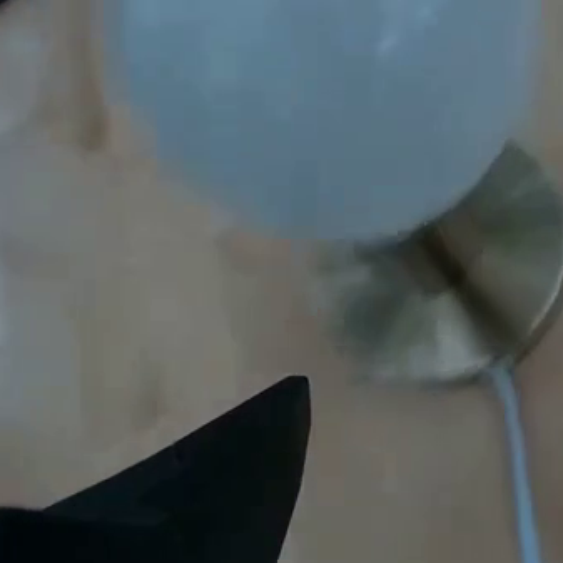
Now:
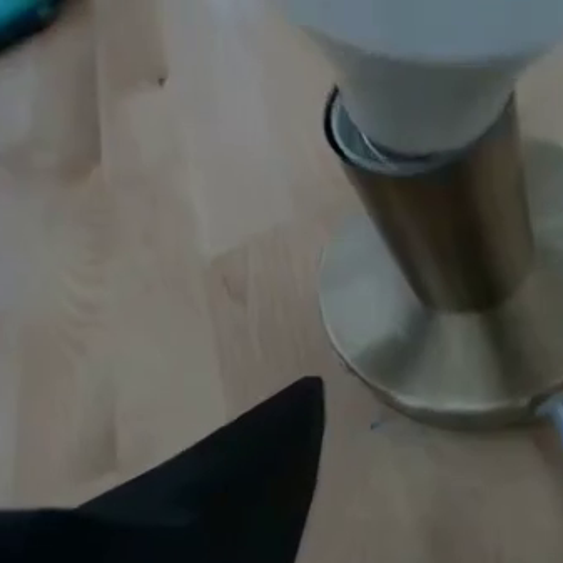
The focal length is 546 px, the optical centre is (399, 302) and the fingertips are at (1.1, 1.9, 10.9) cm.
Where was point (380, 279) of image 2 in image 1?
[360, 265]
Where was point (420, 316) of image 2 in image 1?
[395, 292]
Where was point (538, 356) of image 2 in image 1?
[487, 331]
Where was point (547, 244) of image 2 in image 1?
[489, 225]
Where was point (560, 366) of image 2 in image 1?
[507, 334]
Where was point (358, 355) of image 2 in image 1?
[344, 332]
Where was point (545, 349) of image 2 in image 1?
[495, 319]
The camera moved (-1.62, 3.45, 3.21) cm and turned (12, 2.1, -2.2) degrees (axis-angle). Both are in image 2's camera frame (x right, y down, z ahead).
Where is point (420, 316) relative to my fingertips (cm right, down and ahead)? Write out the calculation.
Match in image 1: (395, 292)
Lens distortion: small
Without the rotation = (395, 292) rotated by (-12, -2.1, 2.2) degrees = (373, 407)
Disparity in y = 407 - 316 = 91 px
Pixels from centre = 407 - 302 = 105 px
Depth = (focal length * move down - pixels from centre * move ahead) / disparity = (546 * 3.45 - 105 * 3.21) / 91 = (1883.7 - 337.05) / 91 = 1546.65 / 91 = 17.0 cm
Right of the camera = (x - centre x) * depth / focal length = (420 - 399) * 17.0 / 546 = 0.7 cm
Down from the camera = (y - centre y) * depth / focal length = (316 - 302) * 17.0 / 546 = 0.4 cm
Offset = (right, down, depth) - fingertips = (0.7, 0.4, 17.0) - (1.1, 1.9, 10.9) = (-0.4, -1.5, 6.1) cm
Between the fingers? no
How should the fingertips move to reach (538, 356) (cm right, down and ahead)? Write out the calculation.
Match in image 1: (487, 331)
Lens distortion: small
Without the rotation = (487, 331) rotated by (-12, -2.1, 2.2) degrees = (466, 451)
Disparity in y = 451 - 356 = 95 px
Pixels from centre = 451 - 302 = 149 px
Depth = (focal length * move down - pixels from centre * move ahead) / disparity = (546 * 3.45 - 149 * 3.21) / 95 = (1883.7 - 478.29) / 95 = 1405.41 / 95 = 14.8 cm
Right of the camera = (x - centre x) * depth / focal length = (538 - 399) * 14.8 / 546 = 3.8 cm
Down from the camera = (y - centre y) * depth / focal length = (356 - 302) * 14.8 / 546 = 1.5 cm
Offset = (right, down, depth) - fingertips = (3.8, 1.5, 14.8) - (1.1, 1.9, 10.9) = (2.7, -0.4, 3.9) cm
Between the fingers? no
